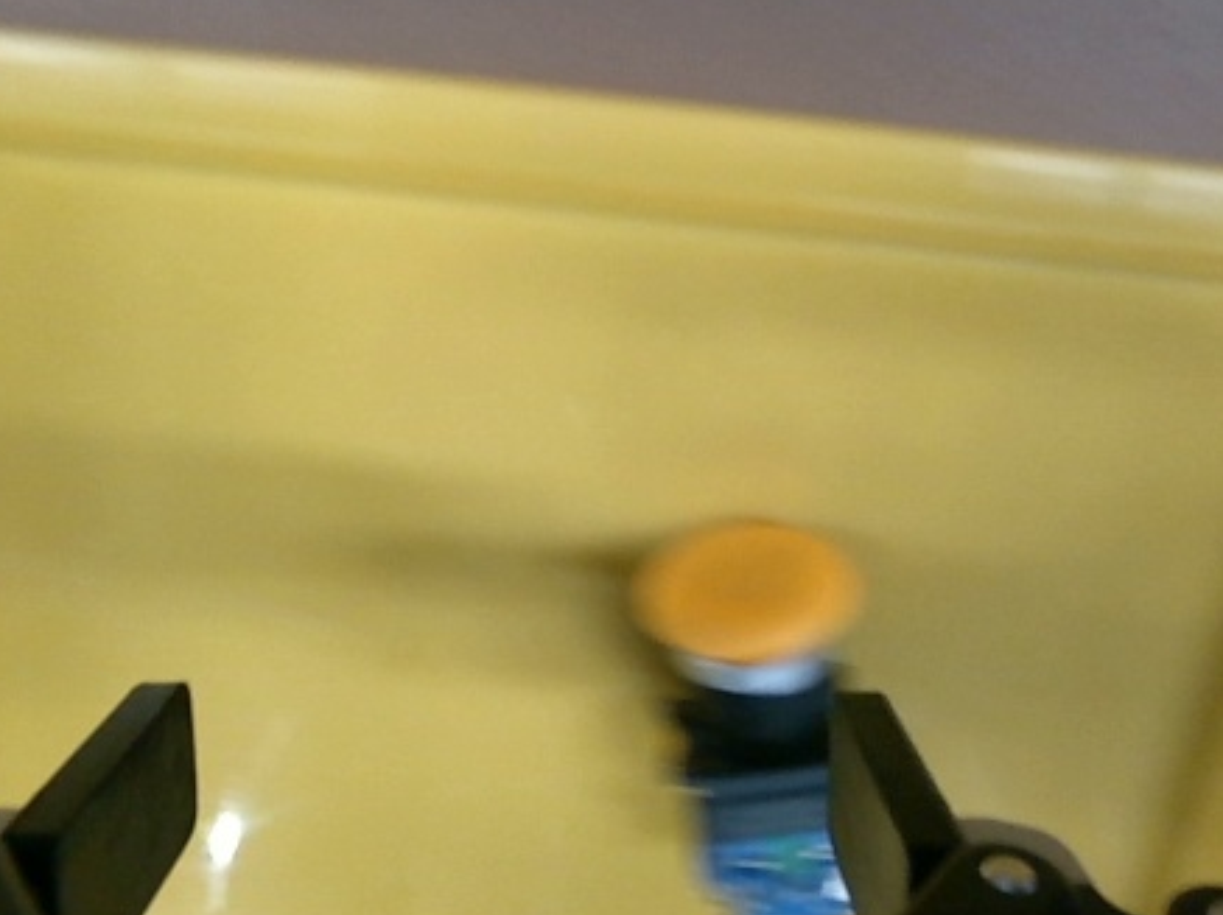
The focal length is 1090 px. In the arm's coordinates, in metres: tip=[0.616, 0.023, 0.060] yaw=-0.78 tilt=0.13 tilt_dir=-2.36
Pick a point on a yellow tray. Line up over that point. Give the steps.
Yellow tray: pixel (286, 387)
Spot straight below the gripper: (539, 536)
Gap right in the picture ~ -0.049 m
Gap up in the picture ~ 0.033 m
Picture right, in the arm's axes = (cos(yaw), sin(yaw)) = (cos(-0.78), sin(-0.78)) = (0.711, -0.703)
Picture up, in the arm's axes = (-sin(yaw), cos(yaw)) = (0.703, 0.711)
Move = gap right * picture right + gap up * picture up = -0.049 * (0.711, -0.703) + 0.033 * (0.703, 0.711) = (-0.012, 0.058) m
Goal = tip + move = (0.616, 0.023) + (-0.012, 0.058) = (0.604, 0.081) m
Length of the move = sqrt((-0.012)**2 + 0.058**2) = 0.059 m
Already lined up (within 0.02 m)? 0.059 >= 0.02, so no
